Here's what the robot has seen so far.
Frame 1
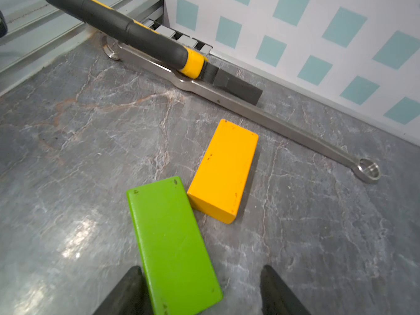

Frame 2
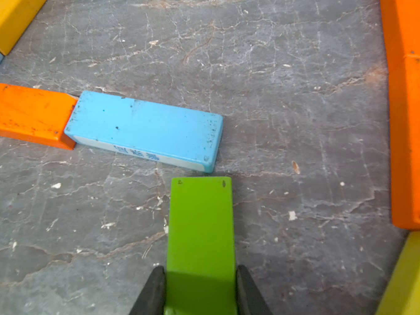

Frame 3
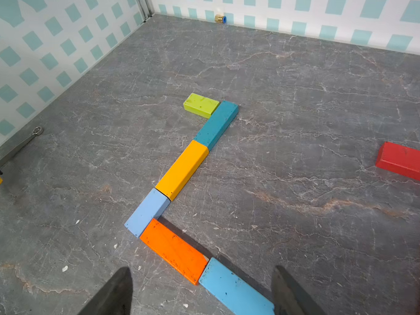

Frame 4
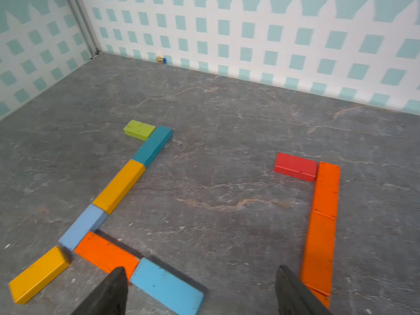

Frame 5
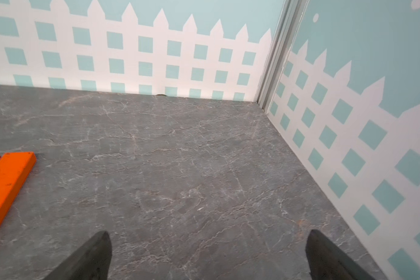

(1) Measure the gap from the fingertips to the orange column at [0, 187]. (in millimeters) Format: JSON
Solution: {"answer_mm": 240}
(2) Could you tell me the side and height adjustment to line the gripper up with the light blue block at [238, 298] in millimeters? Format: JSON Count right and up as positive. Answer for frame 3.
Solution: {"right_mm": 35, "up_mm": -119}
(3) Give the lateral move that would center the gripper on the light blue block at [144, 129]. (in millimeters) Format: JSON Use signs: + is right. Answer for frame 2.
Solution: {"right_mm": -33}
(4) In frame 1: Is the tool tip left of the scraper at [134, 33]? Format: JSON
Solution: {"answer": false}
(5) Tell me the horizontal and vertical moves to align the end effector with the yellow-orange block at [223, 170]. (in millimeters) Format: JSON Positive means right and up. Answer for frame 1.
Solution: {"right_mm": 12, "up_mm": 30}
